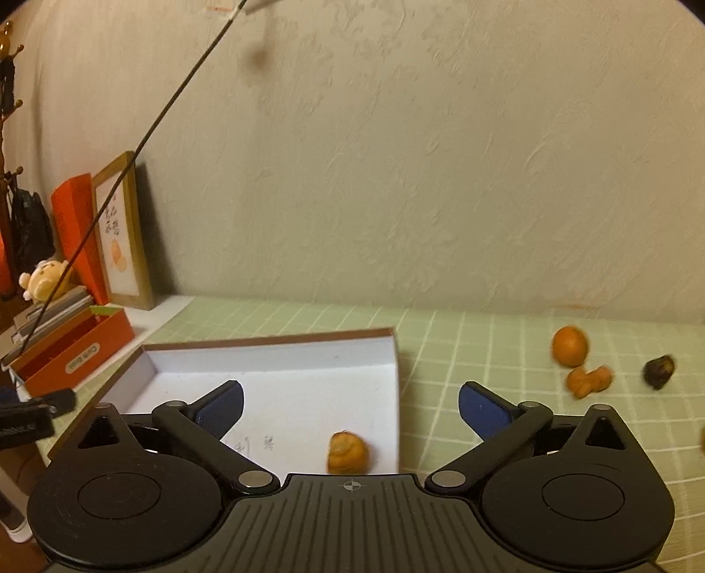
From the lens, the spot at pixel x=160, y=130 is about 0.504 m away.
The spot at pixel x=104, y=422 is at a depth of 0.068 m.
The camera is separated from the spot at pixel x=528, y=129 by 0.299 m.
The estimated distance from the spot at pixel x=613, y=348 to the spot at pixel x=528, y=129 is 0.267 m.
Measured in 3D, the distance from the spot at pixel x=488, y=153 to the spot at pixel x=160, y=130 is 0.587 m.
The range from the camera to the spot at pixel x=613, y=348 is 0.283 m.
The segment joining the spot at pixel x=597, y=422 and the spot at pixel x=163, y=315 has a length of 0.670 m.
